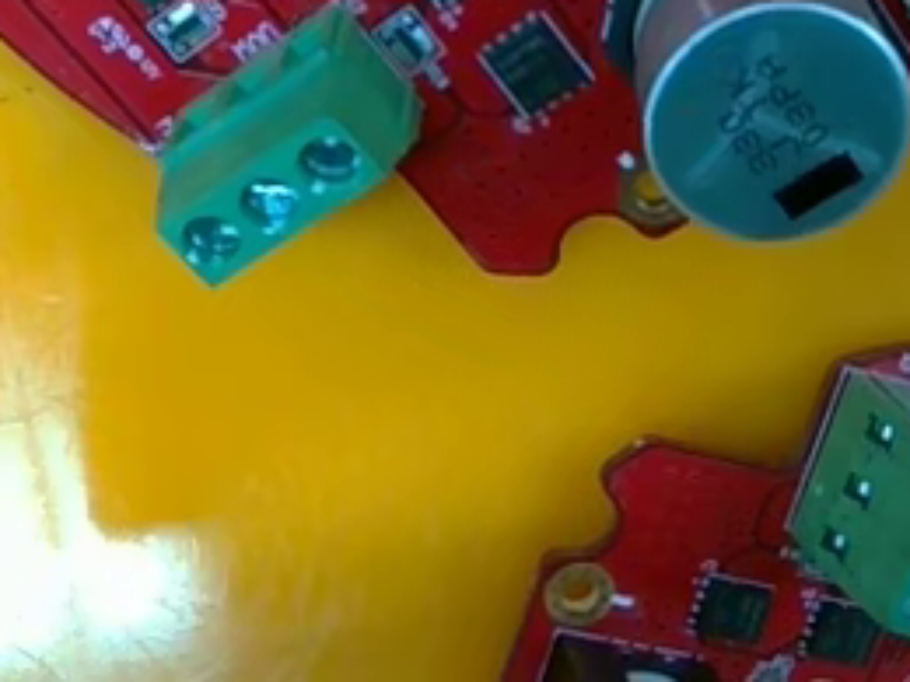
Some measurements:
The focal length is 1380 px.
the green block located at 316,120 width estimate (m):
0.019
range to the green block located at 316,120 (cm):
8.6
